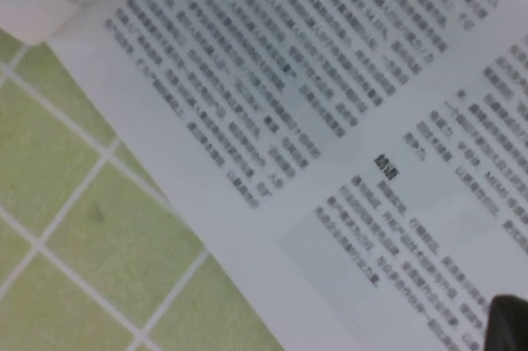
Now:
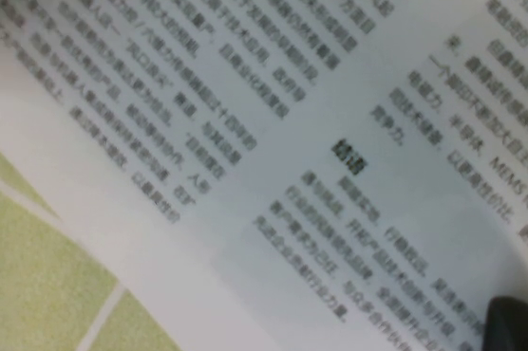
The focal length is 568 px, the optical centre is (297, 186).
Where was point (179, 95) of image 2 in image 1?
[268, 117]
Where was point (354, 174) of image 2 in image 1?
[389, 179]
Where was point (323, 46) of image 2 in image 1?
[372, 91]
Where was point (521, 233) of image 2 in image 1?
[505, 225]
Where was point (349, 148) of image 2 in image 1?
[387, 160]
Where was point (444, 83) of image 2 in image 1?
[454, 119]
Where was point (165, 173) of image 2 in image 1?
[252, 172]
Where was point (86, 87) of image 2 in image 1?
[201, 108]
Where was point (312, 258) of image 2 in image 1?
[356, 239]
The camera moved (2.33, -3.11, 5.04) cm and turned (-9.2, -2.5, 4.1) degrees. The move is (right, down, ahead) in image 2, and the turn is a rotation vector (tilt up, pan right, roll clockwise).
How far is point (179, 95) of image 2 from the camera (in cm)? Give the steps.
Match in image 1: (268, 117)
Lens distortion: small
Corrected for the turn = (268, 117) rotated by (9.2, 2.5, -4.1) degrees = (284, 23)
Disparity in x = 284 - 179 = 105 px
Pixels from centre = 284 - 297 = -13 px
Depth = (focal length * move right - pixels from centre * move ahead) / disparity = (568 * 2.33 - (-13) * 5.04) / 105 = (1323.44 - (-65.52)) / 105 = 1388.96 / 105 = 13.2 cm
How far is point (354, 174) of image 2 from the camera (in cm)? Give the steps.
Match in image 1: (389, 179)
Lens distortion: small
Corrected for the turn = (389, 179) rotated by (9.2, 2.5, -4.1) degrees = (412, 79)
Disparity in y = 79 - 174 = -95 px
Pixels from centre = 79 - 186 = -107 px
Depth = (focal length * move down - pixels from centre * move ahead) / disparity = (568 * (-3.11) - (-107) * 5.04) / (-95) = (-1766.48 - (-539.28)) / (-95) = -1227.2 / (-95) = 12.9 cm
